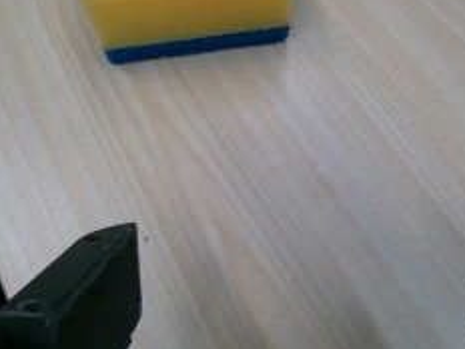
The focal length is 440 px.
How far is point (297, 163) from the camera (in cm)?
15.1
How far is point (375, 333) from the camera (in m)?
0.132
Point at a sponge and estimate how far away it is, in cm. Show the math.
Position in the image: (163, 15)
Edges: (91, 19), (289, 19)
Size in pixels = 289 − 91 = 198 px
Actual size ≈ 6.7 cm
Depth = focal length × actual size ÷ size in pixels = 440 × 6.7 ÷ 198 = 14.9 cm
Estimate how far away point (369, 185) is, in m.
0.149
